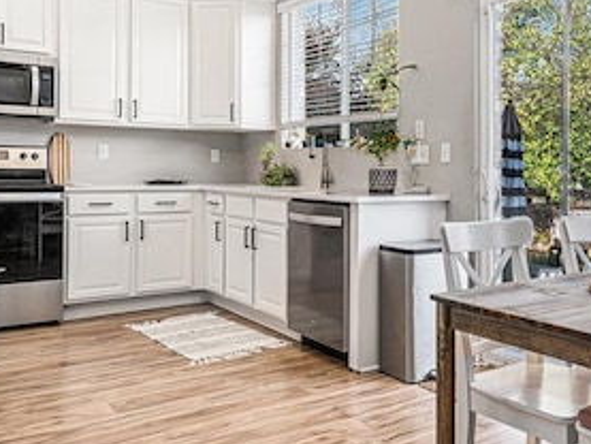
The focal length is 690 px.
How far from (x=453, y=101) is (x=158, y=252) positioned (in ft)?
8.46

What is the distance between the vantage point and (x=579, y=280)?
2.18m

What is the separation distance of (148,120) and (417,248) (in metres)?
2.75

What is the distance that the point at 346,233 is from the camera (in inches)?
148

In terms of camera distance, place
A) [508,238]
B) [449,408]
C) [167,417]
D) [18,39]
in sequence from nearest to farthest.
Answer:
1. [449,408]
2. [508,238]
3. [167,417]
4. [18,39]

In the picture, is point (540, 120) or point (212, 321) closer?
point (540, 120)

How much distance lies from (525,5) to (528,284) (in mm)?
1906

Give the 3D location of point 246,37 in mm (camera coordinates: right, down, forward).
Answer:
(-385, -1510, 5571)

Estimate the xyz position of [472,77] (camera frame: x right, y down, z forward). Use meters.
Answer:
(0.99, -0.80, 3.68)

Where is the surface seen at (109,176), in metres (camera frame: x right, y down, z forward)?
(-1.44, -0.39, 5.71)

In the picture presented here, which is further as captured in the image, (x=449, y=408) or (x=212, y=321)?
(x=212, y=321)

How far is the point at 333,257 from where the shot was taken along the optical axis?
385 cm

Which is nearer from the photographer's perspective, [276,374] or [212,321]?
[276,374]

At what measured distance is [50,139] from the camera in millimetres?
5429

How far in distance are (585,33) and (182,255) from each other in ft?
11.2

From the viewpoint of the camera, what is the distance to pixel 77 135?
5.56 meters

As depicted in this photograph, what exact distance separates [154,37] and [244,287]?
6.93ft

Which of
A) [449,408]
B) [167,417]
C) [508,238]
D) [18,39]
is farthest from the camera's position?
[18,39]

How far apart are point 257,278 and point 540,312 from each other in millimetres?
3075

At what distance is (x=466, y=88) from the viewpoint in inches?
147

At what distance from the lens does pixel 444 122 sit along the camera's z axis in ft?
12.8

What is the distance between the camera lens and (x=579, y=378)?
2115mm

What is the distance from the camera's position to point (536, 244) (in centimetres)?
353
